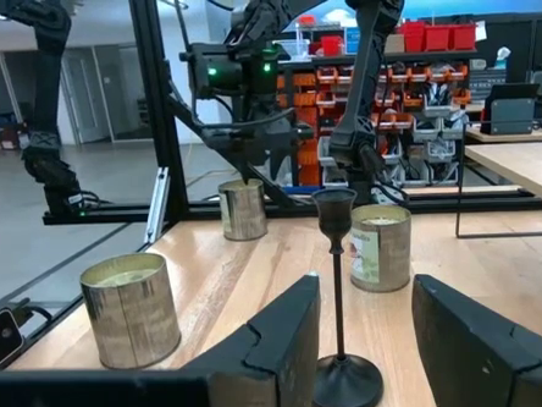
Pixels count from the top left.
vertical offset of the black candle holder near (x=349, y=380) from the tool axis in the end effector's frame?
Down by 178 mm.
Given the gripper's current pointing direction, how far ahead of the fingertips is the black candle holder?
160 mm.
